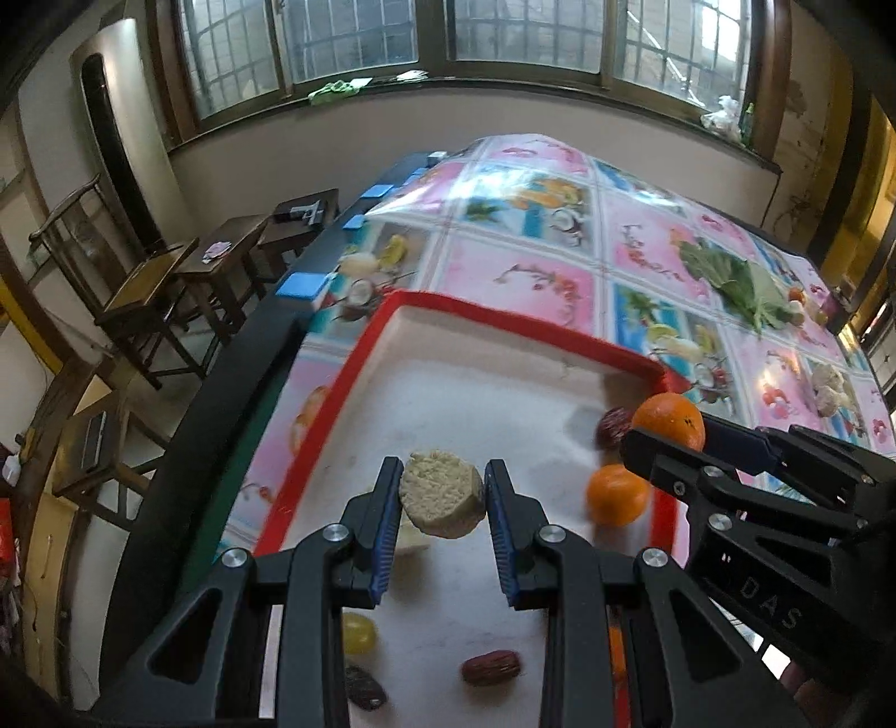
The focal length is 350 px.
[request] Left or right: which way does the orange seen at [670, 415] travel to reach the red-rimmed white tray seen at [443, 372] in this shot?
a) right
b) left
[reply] b
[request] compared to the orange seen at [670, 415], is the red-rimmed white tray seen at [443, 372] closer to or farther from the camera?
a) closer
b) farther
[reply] b
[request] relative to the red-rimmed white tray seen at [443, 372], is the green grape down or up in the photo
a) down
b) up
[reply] a
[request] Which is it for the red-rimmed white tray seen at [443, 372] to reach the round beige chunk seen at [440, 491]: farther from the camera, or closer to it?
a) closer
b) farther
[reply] a
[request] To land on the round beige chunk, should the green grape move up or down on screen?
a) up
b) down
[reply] a
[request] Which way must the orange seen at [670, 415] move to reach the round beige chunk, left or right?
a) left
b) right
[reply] a
